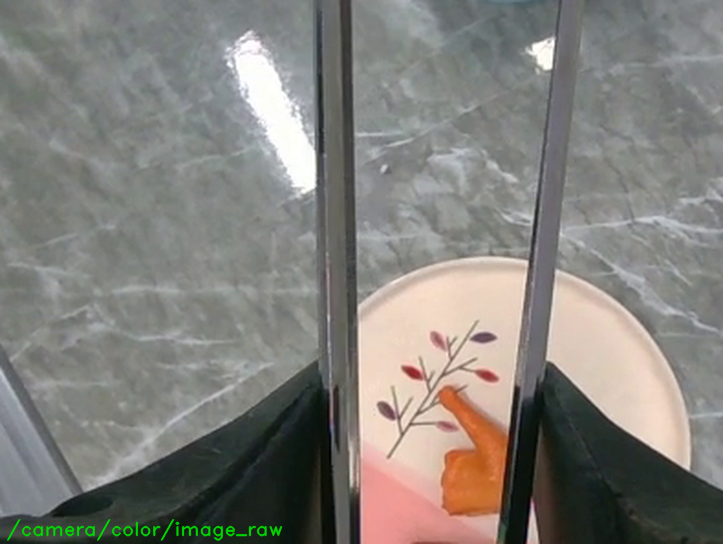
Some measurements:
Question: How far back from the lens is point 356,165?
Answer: ~15.3 inches

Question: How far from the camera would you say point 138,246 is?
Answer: ~16.6 inches

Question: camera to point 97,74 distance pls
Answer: ~16.2 inches

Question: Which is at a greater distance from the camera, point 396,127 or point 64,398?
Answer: Point 64,398

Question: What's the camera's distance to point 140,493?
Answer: ~3.3 inches

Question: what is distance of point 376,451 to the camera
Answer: ~15.7 inches

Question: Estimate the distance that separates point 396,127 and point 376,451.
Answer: ~6.9 inches

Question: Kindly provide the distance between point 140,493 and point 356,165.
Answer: ~12.4 inches

